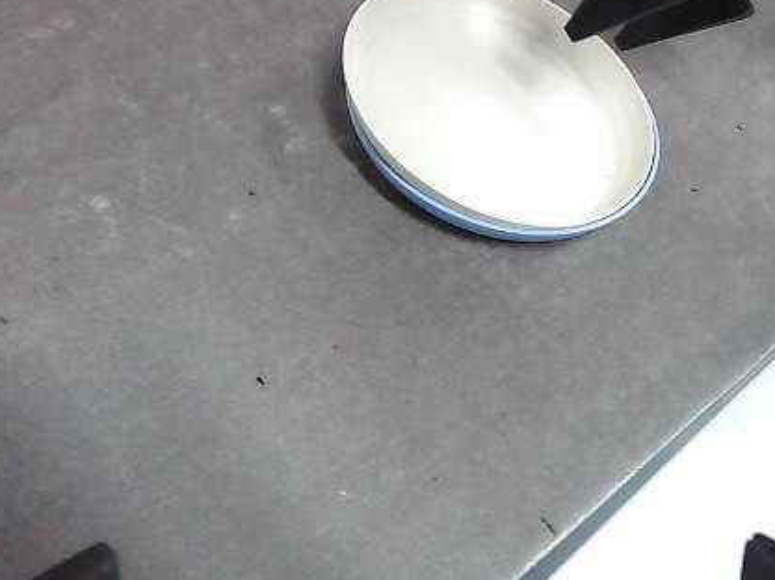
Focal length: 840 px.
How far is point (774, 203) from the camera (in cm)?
56.1
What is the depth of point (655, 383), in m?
0.465
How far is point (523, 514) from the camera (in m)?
0.410
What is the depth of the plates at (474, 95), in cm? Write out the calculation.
Actual size ≈ 20.4 cm
Endpoints: (362, 4), (622, 215)
Apparent size = √((622 − 362)² + (215 − 4)²) = 335 px
Depth = focal length × actual size ÷ apparent size = 840 × 20.4 ÷ 335 = 51.2 cm
